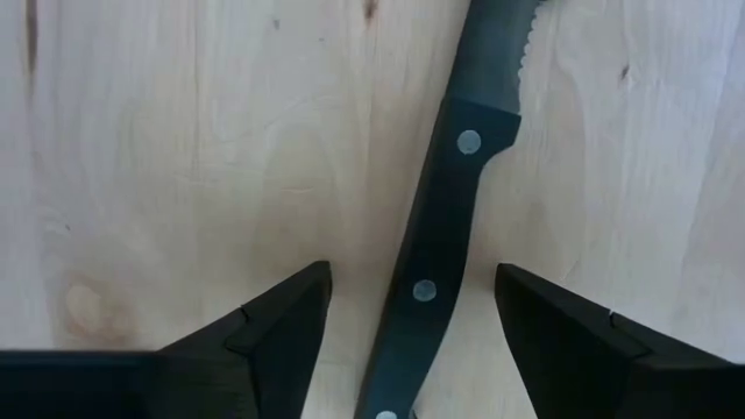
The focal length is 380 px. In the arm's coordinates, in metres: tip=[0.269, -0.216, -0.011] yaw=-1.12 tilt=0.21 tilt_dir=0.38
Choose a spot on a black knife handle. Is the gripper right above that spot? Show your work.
Black knife handle: pixel (430, 279)
Going straight down, the gripper lands at: (410, 279)
Offset right in the image ≈ 0.004 m
Offset up in the image ≈ 0.002 m
Image right, in the arm's axes = (cos(yaw), sin(yaw)) = (cos(-1.12), sin(-1.12)) = (0.436, -0.900)
Image up, in the arm's axes = (-sin(yaw), cos(yaw)) = (0.900, 0.436)
Move = offset right × image right + offset up × image up = 0.004 × (0.436, -0.900) + 0.002 × (0.900, 0.436) = (0.004, -0.003) m
New position = tip + move = (0.269, -0.216) + (0.004, -0.003) = (0.273, -0.219) m
Length of the move = √(0.004² + (-0.003)²) = 0.005 m
Lined up (within 0.02 m)? 0.005 < 0.02, so yes
